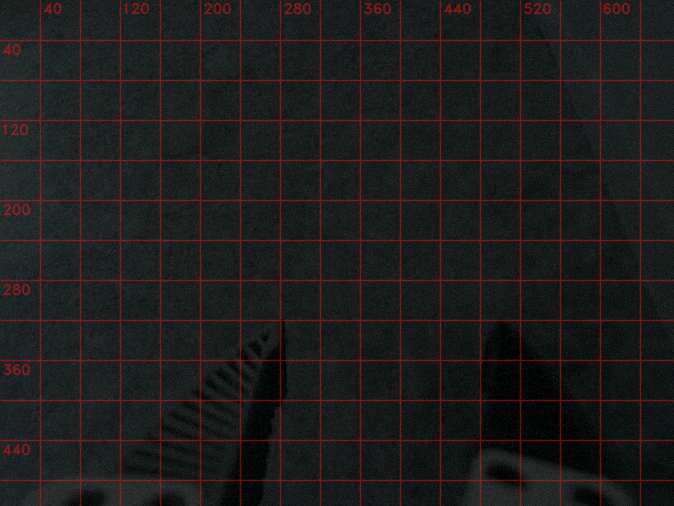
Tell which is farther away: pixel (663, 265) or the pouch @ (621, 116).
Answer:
The pouch @ (621, 116).
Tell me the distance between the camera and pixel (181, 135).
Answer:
245 millimeters.
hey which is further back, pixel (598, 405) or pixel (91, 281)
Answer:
Pixel (91, 281).
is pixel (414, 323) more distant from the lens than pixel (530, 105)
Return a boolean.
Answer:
False
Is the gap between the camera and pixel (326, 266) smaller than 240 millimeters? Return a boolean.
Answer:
True
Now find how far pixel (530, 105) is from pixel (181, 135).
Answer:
167 millimeters.
